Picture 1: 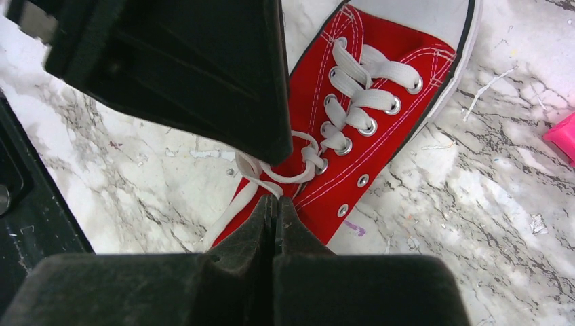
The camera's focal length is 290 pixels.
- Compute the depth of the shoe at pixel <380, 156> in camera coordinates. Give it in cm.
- Around 15.2 centimeters.
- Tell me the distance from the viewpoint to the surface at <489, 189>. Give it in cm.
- Around 17.6 centimeters.
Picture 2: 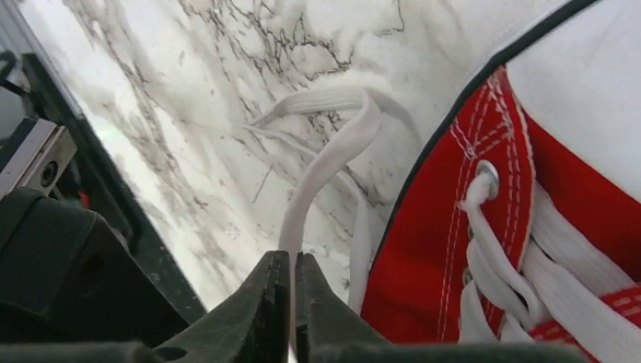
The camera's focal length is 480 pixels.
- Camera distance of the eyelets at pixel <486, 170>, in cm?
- Around 11.6 centimeters.
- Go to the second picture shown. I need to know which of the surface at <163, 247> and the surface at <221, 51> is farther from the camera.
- The surface at <163, 247>.
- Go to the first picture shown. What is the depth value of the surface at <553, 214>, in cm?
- Around 16.6 centimeters.
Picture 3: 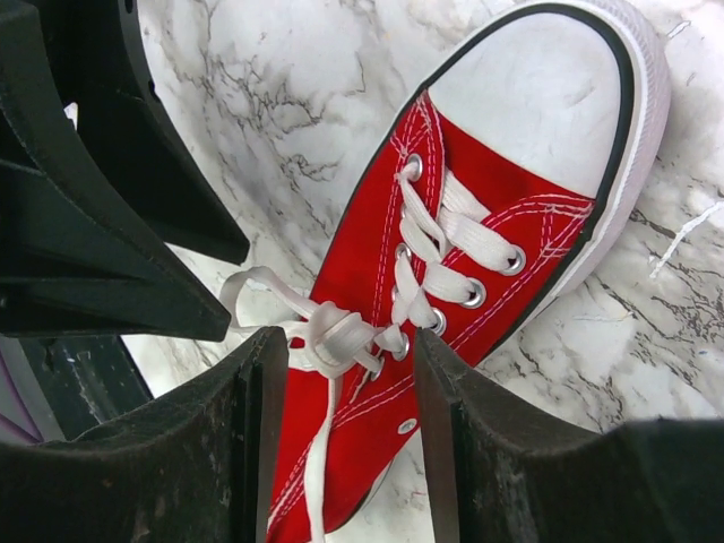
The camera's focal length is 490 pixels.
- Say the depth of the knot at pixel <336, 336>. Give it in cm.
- Around 17.5 centimeters.
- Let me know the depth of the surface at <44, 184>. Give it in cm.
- Around 14.1 centimeters.
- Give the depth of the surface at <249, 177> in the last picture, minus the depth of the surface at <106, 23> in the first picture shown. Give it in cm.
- 19.3 centimeters.
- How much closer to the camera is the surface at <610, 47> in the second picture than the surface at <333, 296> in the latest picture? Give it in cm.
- 11.7 centimeters.
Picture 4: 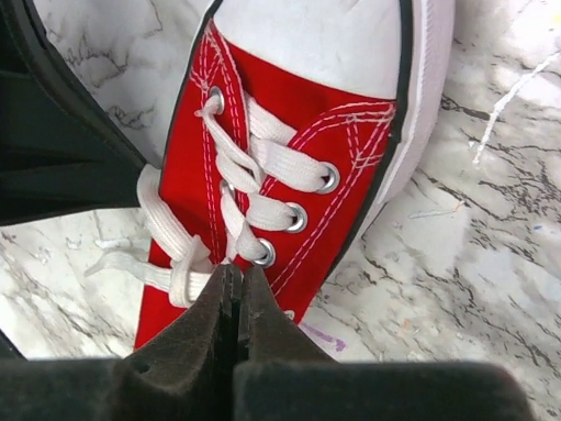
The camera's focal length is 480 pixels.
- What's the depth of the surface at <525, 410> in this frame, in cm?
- Around 3.2 centimeters.
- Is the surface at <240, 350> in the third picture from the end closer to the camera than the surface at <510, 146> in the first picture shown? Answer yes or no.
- Yes.
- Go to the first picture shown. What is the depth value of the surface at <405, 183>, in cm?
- Around 18.9 centimeters.
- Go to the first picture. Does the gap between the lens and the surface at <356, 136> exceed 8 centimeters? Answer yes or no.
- Yes.
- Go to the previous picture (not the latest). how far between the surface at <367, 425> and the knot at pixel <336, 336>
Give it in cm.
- Around 3.4 centimeters.
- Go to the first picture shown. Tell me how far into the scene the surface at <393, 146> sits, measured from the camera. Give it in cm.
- Around 15.7 centimeters.
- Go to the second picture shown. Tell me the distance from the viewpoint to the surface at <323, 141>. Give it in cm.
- Around 20.4 centimeters.
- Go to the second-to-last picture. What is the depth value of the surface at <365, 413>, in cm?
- Around 17.4 centimeters.
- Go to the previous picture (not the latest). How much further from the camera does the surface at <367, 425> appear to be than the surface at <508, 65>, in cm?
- Around 3.1 centimeters.
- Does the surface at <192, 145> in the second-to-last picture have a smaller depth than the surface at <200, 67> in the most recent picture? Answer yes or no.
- No.
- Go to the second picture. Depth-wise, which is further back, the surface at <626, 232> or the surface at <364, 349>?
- The surface at <626, 232>.
